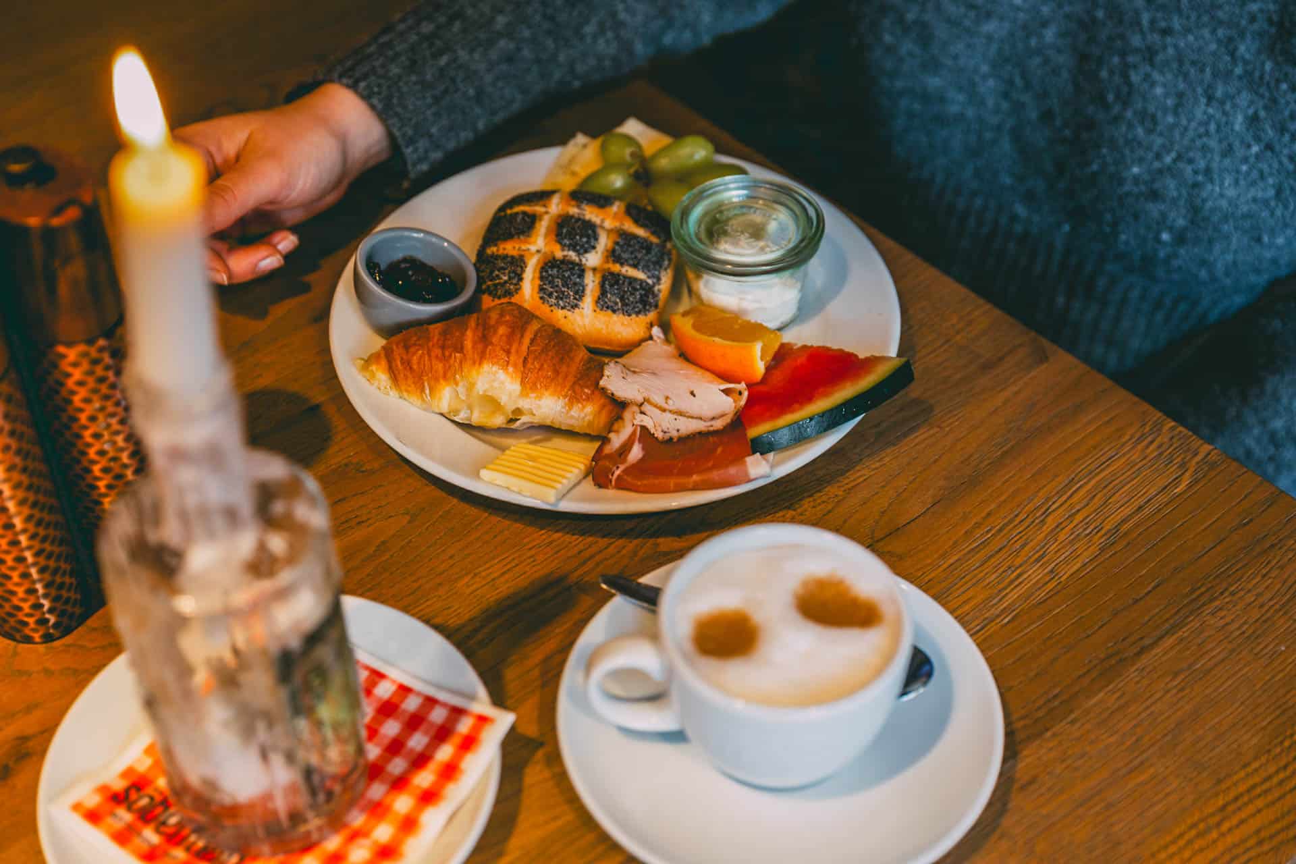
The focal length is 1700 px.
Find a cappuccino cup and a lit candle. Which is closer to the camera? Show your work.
Cappuccino cup: pixel (769, 655), depth ≈ 57.9 cm
Lit candle: pixel (160, 239), depth ≈ 43.2 cm
Depths: 43.2 < 57.9
Answer: lit candle
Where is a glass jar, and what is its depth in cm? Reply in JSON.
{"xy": [243, 659], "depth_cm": 53.2}
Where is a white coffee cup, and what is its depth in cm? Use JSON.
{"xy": [745, 720], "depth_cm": 57.0}
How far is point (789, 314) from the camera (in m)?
0.883
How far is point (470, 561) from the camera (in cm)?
75.0
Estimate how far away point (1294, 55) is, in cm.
94.3
